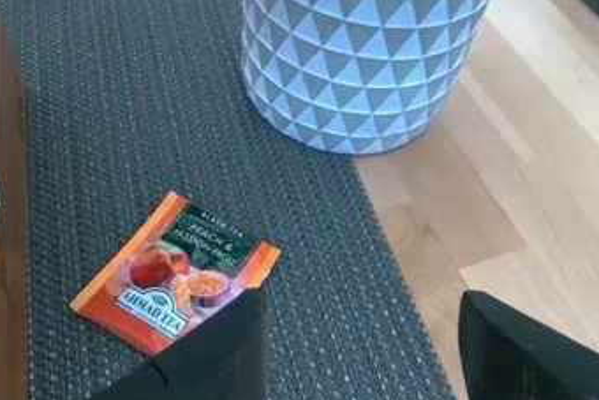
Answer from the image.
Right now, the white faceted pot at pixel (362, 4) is nineteen centimetres from the gripper tips.
